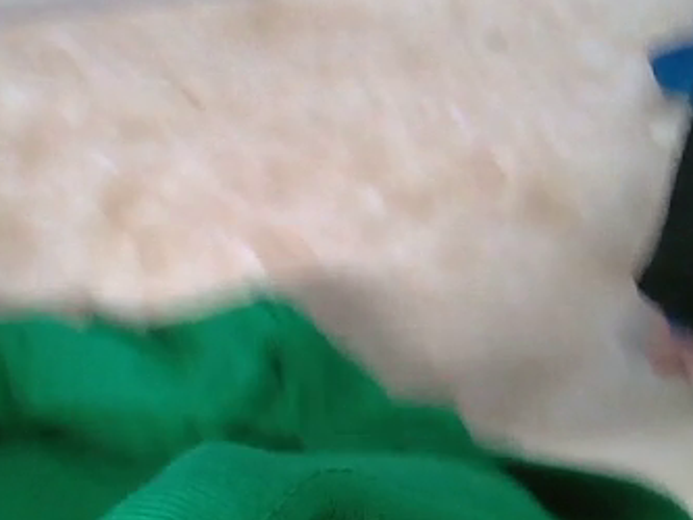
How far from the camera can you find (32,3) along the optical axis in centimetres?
70.3

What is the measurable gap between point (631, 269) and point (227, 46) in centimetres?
34.5

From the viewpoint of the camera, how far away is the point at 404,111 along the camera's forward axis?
55.0 cm

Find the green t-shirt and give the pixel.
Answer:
(313, 498)

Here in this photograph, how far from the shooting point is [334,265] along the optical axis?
0.493 meters

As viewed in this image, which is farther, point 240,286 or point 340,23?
point 340,23

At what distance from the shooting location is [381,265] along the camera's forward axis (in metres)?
0.486

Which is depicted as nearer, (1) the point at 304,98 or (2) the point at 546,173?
(2) the point at 546,173

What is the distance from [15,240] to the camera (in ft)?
1.852

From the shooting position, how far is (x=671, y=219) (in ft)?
1.136

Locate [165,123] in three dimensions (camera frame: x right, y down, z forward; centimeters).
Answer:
(-13.4, -10.0, 59.5)

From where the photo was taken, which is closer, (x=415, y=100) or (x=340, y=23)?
(x=415, y=100)

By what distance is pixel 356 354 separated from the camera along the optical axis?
457 millimetres

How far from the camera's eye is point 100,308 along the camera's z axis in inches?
20.19

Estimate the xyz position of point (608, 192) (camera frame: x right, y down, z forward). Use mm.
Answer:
(148, -38, 481)

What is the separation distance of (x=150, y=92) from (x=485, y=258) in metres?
0.299

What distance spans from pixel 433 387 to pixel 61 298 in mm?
253

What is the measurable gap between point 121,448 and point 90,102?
1.165ft
